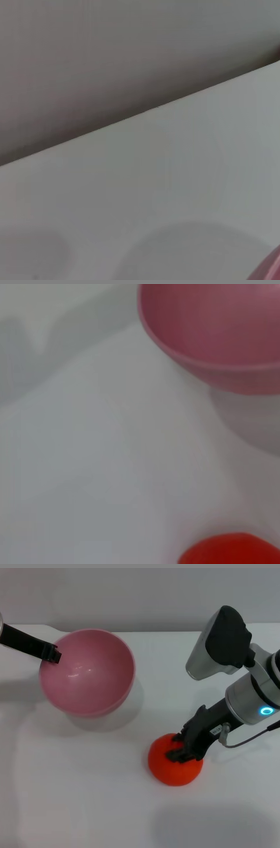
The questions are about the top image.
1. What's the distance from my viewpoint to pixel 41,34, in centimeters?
30.3 cm
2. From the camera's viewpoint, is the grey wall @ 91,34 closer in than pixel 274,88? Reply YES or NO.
YES
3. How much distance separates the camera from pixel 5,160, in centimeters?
38.6 cm
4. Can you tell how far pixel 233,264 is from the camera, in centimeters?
32.8 cm
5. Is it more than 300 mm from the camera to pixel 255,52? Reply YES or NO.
YES
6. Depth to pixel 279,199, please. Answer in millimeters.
368 mm
